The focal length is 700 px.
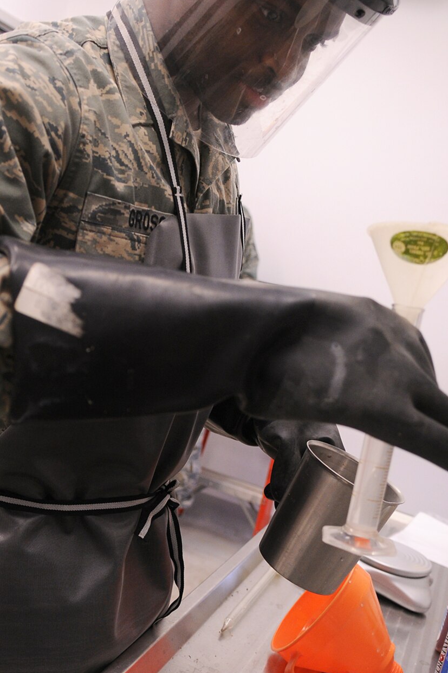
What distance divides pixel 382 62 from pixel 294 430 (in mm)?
3383

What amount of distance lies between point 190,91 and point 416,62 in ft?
10.9

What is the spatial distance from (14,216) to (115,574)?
525 mm

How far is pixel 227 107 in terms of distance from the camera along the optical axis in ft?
3.59

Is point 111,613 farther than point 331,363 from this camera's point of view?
Yes

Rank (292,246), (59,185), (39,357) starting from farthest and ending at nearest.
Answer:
1. (292,246)
2. (59,185)
3. (39,357)

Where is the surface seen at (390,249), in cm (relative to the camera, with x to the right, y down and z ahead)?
(23, -12, 99)

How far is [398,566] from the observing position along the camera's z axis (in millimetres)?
1574

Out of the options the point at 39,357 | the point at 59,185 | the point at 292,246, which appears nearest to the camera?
the point at 39,357

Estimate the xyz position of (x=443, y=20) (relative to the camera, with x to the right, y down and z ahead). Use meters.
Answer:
(1.16, -1.68, 3.96)

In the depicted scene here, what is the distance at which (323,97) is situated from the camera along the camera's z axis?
13.7 ft

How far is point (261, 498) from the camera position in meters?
3.86

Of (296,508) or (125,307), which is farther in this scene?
(296,508)

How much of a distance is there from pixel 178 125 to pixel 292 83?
20cm

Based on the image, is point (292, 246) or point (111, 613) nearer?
point (111, 613)

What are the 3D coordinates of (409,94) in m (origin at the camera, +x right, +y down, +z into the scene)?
(1.01, -1.32, 4.03)

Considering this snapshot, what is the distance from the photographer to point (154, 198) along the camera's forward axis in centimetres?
103

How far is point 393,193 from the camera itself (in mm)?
4056

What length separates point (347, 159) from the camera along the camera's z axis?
13.6ft

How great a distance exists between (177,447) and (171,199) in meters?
0.37

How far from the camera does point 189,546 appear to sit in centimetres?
386

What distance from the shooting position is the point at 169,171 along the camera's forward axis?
105 cm

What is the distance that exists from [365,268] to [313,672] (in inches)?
127
